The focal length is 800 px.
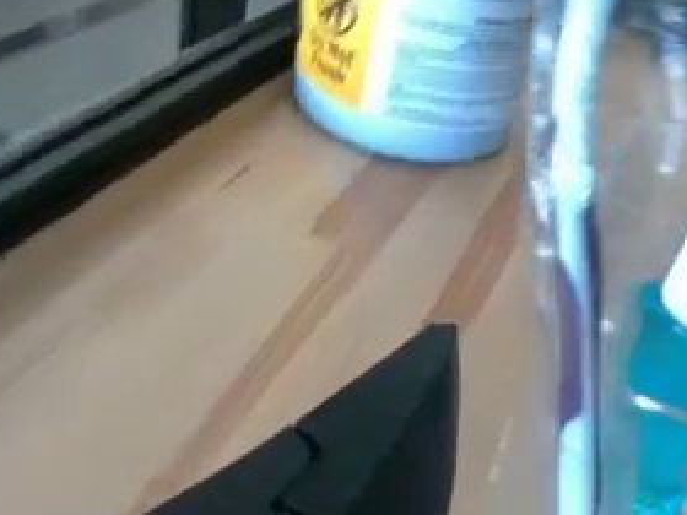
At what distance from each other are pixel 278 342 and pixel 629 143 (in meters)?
0.240

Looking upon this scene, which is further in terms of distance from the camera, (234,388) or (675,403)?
(234,388)

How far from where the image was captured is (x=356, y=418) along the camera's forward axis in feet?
0.260

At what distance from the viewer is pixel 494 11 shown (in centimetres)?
31.7

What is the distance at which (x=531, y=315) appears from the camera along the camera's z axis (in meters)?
0.287

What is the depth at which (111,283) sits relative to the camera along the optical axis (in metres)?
0.280

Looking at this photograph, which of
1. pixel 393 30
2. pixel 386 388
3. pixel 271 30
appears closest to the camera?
pixel 386 388

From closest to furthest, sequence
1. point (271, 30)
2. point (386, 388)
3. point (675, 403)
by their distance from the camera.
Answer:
point (386, 388) < point (675, 403) < point (271, 30)

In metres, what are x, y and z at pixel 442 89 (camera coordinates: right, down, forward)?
(0.042, -0.071, 0.335)

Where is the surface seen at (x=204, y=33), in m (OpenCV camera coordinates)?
(-0.072, -0.122, 0.453)

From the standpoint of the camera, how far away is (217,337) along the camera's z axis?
0.869 ft

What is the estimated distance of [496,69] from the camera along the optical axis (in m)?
0.338

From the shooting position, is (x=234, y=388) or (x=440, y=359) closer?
(x=440, y=359)

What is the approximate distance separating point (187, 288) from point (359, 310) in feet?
0.186

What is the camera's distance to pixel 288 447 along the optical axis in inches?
2.93

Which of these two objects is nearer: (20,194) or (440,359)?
(440,359)

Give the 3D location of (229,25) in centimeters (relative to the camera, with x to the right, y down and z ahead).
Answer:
(-6.0, -12.7, 45.4)

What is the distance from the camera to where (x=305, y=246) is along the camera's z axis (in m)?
0.305

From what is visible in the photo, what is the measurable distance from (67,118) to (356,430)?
0.278m

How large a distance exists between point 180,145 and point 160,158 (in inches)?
0.46

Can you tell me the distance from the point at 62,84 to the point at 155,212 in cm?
176.9

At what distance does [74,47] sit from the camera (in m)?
2.100

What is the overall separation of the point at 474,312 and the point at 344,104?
0.121 meters
